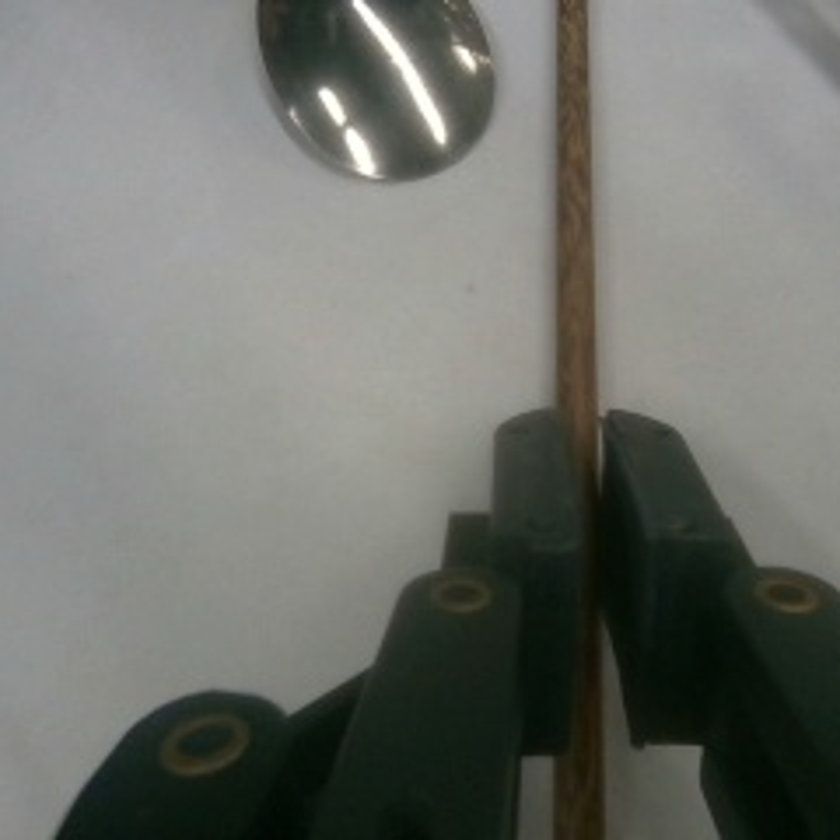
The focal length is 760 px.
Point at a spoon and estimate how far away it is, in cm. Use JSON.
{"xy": [376, 61], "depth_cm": 13.2}
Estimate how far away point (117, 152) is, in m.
0.131
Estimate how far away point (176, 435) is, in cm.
11.7
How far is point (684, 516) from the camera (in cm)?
7.3
